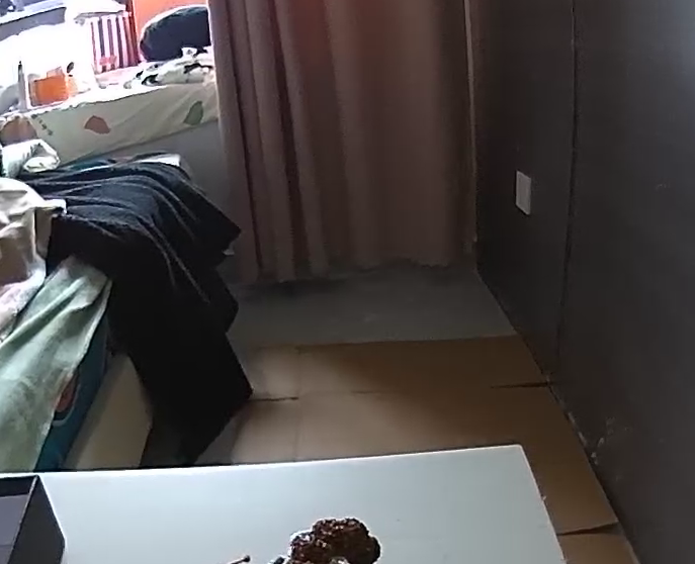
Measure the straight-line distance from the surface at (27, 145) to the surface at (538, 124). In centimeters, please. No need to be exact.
Approx. 126 centimeters
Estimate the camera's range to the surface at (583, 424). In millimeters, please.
Approx. 1115 millimeters
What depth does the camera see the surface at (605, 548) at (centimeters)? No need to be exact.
Approx. 87 centimeters
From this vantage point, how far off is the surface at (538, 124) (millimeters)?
Approx. 1287 millimeters
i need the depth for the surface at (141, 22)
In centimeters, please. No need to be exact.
Approx. 231 centimeters
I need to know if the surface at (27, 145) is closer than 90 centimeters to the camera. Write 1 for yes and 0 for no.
0
